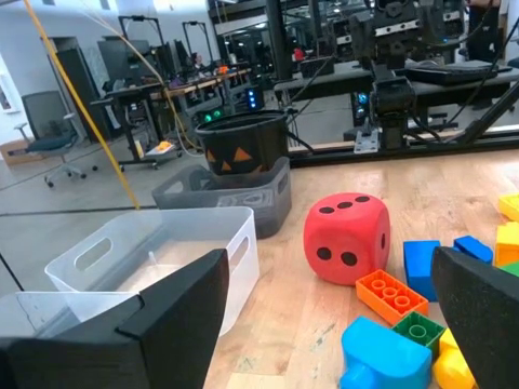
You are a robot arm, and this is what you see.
[request] Is the red die @ column 348, row 222 more than 40 mm wide, edge to edge?
1. Yes 2. No
[reply] 1
[request] From the camera, how far is the red die @ column 348, row 222?
1. 353 mm 2. 202 mm
[reply] 1
